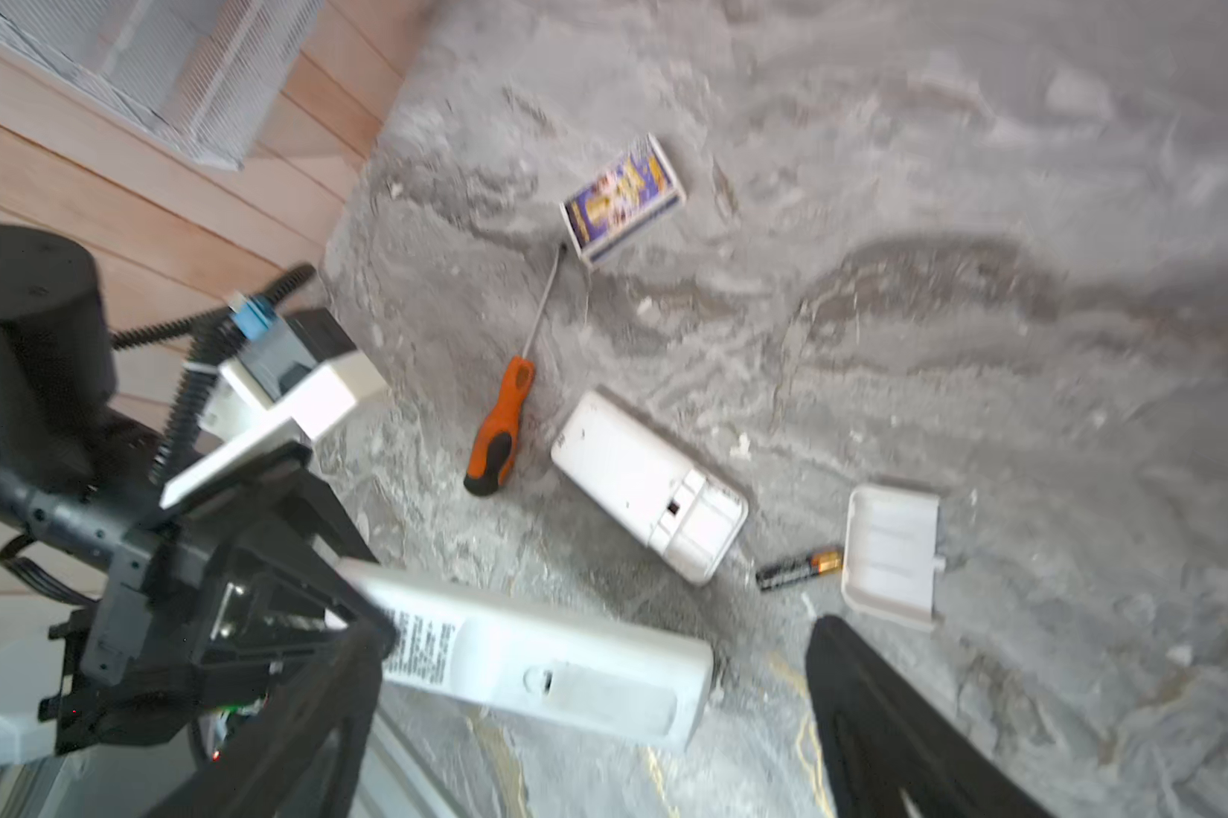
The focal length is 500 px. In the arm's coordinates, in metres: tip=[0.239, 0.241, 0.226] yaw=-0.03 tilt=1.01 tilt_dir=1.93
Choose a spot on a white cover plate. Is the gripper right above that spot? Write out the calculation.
White cover plate: pixel (893, 555)
Going straight down, the gripper lands at: (790, 622)
Offset right in the image ≈ 0.053 m
Offset up in the image ≈ 0.028 m
Image right, in the arm's axes = (cos(yaw), sin(yaw)) = (cos(-0.03), sin(-0.03)) = (1.000, -0.030)
Image up, in the arm's axes = (-sin(yaw), cos(yaw)) = (0.030, 1.000)
Move = offset right × image right + offset up × image up = 0.053 × (1.000, -0.030) + 0.028 × (0.030, 1.000) = (0.054, 0.026) m
Target = tip + move = (0.239, 0.241) + (0.054, 0.026) = (0.293, 0.267) m
Length of the move = √(0.054² + 0.026²) = 0.060 m
Lined up (within 0.02 m)? 0.060 ≥ 0.02, so no
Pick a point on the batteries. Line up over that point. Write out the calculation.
Batteries: pixel (800, 567)
Going straight down, the gripper lands at: (790, 622)
Offset right in the image ≈ 0.010 m
Offset up in the image ≈ 0.023 m
Image right, in the arm's axes = (cos(yaw), sin(yaw)) = (cos(-0.03), sin(-0.03)) = (1.000, -0.030)
Image up, in the arm's axes = (-sin(yaw), cos(yaw)) = (0.030, 1.000)
Move = offset right × image right + offset up × image up = 0.010 × (1.000, -0.030) + 0.023 × (0.030, 1.000) = (0.011, 0.023) m
Target = tip + move = (0.239, 0.241) + (0.011, 0.023) = (0.250, 0.264) m
Length of the move = √(0.011² + 0.023²) = 0.025 m
Lined up before the move (within 0.02 m)? 0.025 ≥ 0.02, so no
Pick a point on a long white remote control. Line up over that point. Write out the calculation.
Long white remote control: pixel (548, 660)
Going straight down, the gripper lands at: (790, 622)
Offset right in the image ≈ -0.087 m
Offset up in the image ≈ -0.013 m
Image right, in the arm's axes = (cos(yaw), sin(yaw)) = (cos(-0.03), sin(-0.03)) = (1.000, -0.030)
Image up, in the arm's axes = (-sin(yaw), cos(yaw)) = (0.030, 1.000)
Move = offset right × image right + offset up × image up = -0.087 × (1.000, -0.030) + (-0.013) × (0.030, 1.000) = (-0.087, -0.010) m
Target = tip + move = (0.239, 0.241) + (-0.087, -0.010) = (0.152, 0.231) m
Length of the move = √((-0.087)² + (-0.010)²) = 0.088 m
Lined up before the move (within 0.02 m)? 0.088 ≥ 0.02, so no
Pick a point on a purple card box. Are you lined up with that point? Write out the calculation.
Purple card box: pixel (621, 195)
Going straight down, the gripper lands at: (790, 622)
Offset right in the image ≈ -0.070 m
Offset up in the image ≈ 0.273 m
Image right, in the arm's axes = (cos(yaw), sin(yaw)) = (cos(-0.03), sin(-0.03)) = (1.000, -0.030)
Image up, in the arm's axes = (-sin(yaw), cos(yaw)) = (0.030, 1.000)
Move = offset right × image right + offset up × image up = -0.070 × (1.000, -0.030) + 0.273 × (0.030, 1.000) = (-0.062, 0.275) m
Target = tip + move = (0.239, 0.241) + (-0.062, 0.275) = (0.177, 0.516) m
Length of the move = √((-0.062)² + 0.275²) = 0.282 m
Lined up (within 0.02 m)? 0.282 ≥ 0.02, so no
